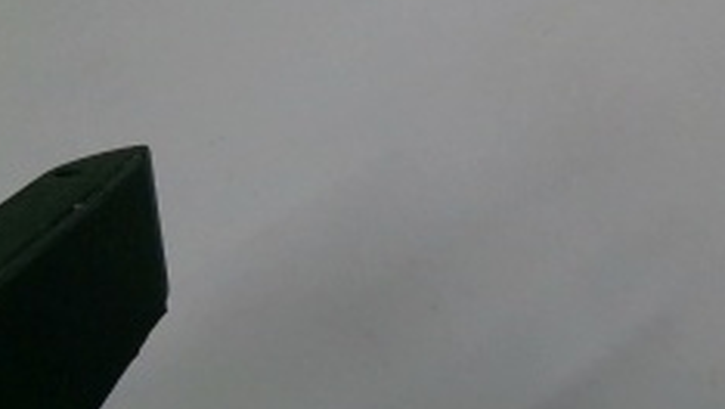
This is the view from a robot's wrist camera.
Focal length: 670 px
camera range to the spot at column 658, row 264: 16.7 cm
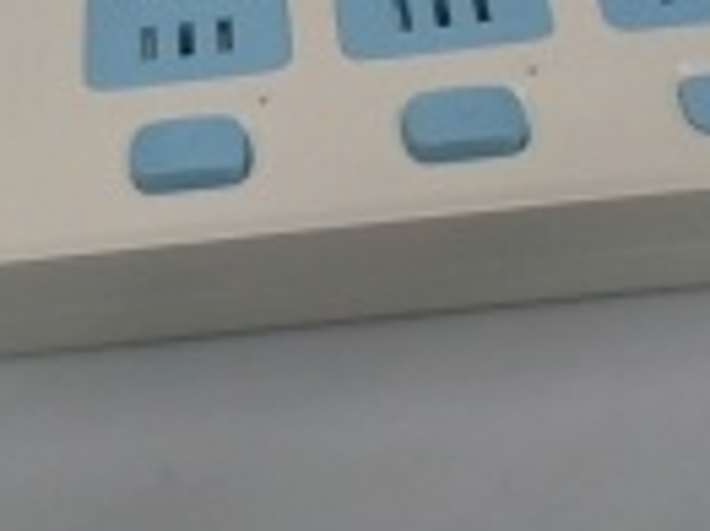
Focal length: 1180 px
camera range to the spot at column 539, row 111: 18.5 cm
